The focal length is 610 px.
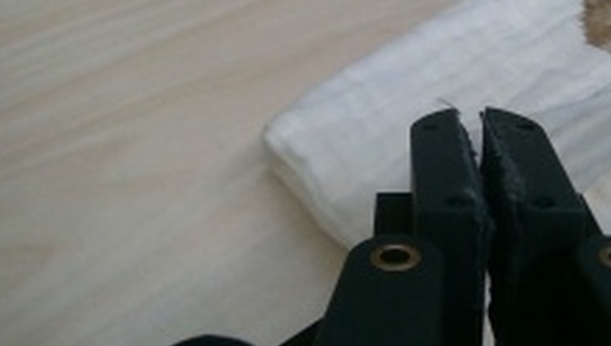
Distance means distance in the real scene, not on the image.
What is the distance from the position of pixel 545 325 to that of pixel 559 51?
147 millimetres

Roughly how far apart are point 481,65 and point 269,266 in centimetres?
9.5

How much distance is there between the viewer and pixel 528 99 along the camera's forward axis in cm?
18.9

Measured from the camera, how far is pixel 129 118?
0.663 ft

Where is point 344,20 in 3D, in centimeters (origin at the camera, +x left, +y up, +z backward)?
(-1.4, 5.5, -21.6)

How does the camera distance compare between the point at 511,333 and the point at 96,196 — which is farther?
the point at 96,196

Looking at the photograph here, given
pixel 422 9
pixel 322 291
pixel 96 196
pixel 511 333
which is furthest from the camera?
pixel 422 9

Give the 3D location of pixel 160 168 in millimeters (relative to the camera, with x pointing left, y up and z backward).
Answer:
(42, 2, -192)

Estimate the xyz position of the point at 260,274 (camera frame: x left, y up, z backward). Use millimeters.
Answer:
(11, -27, -173)

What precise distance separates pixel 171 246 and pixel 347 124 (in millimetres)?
61

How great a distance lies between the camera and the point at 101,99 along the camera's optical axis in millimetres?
207

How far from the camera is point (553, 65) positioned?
195mm

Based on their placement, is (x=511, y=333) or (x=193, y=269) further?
(x=193, y=269)

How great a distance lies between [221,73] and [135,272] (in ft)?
0.228

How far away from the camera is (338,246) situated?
0.571 feet

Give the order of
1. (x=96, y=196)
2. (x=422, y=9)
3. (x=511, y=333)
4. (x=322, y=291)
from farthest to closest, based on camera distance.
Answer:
1. (x=422, y=9)
2. (x=96, y=196)
3. (x=322, y=291)
4. (x=511, y=333)

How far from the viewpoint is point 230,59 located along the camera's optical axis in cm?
21.0

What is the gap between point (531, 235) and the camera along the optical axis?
0.246 feet

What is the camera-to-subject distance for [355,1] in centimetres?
22.0

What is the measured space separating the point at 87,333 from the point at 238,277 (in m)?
0.039

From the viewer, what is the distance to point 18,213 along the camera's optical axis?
18.9 centimetres

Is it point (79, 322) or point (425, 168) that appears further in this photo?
point (79, 322)
